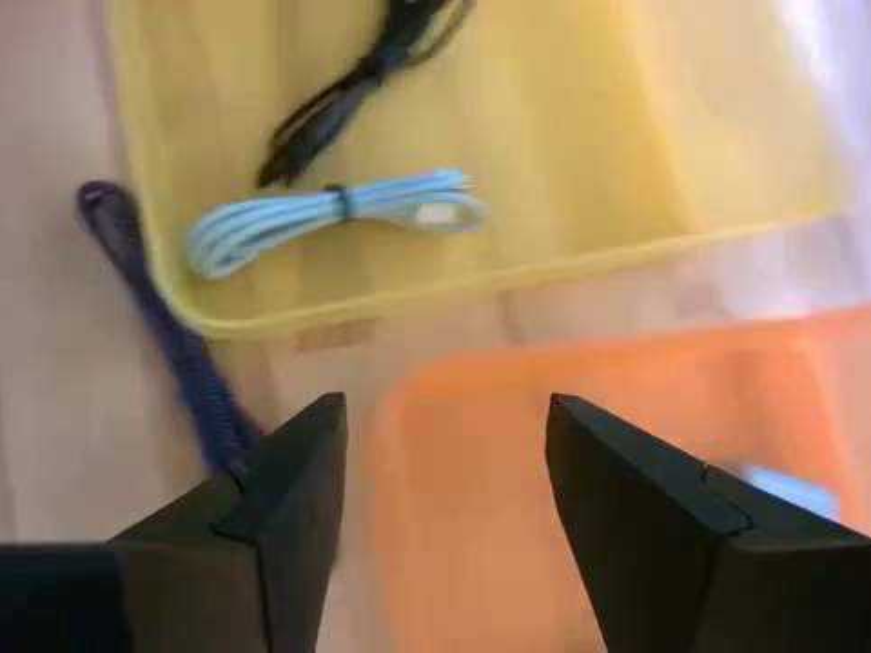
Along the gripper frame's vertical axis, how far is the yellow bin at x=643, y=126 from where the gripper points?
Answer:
For the arm to point straight at the yellow bin at x=643, y=126, its up/down shift in the gripper's own frame is 0.047 m up.
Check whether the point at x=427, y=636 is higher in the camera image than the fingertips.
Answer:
No.
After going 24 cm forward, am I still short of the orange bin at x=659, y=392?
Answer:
no
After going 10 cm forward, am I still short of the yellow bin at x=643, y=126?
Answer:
yes
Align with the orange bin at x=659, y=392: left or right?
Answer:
Right, judging by the image.
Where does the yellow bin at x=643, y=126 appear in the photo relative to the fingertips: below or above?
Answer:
The yellow bin at x=643, y=126 appears above the fingertips in the photo.
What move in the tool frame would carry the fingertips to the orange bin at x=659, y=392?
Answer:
Move the gripper 0.106 m to the right, 0.065 m down and 0.144 m forward.
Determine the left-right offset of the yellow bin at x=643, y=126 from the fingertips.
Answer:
Close to 0.109 m to the right.
